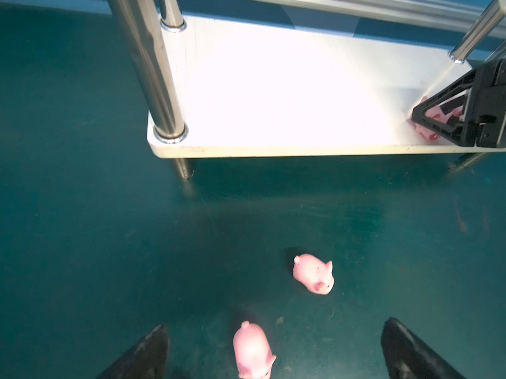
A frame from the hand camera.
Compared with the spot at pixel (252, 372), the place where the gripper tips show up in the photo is higher.
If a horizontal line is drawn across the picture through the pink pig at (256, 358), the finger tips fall above it.
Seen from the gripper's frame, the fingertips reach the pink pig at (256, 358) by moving 14 mm left, 99 mm down and 47 mm forward.
